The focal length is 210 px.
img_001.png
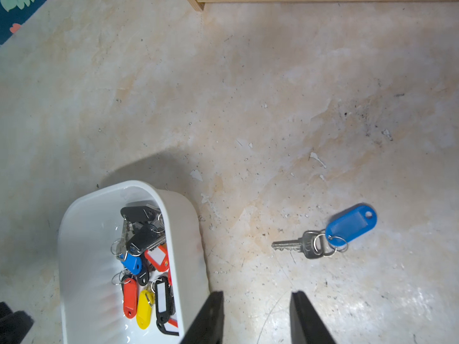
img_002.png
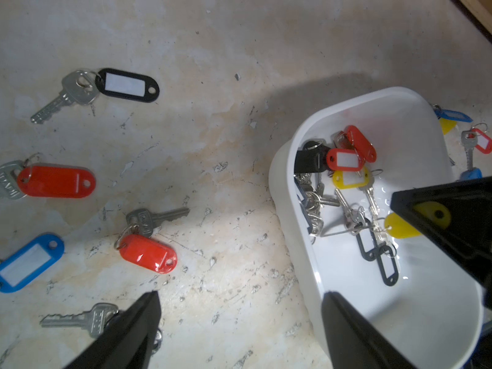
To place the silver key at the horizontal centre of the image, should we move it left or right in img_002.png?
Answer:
right
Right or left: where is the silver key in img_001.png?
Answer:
right
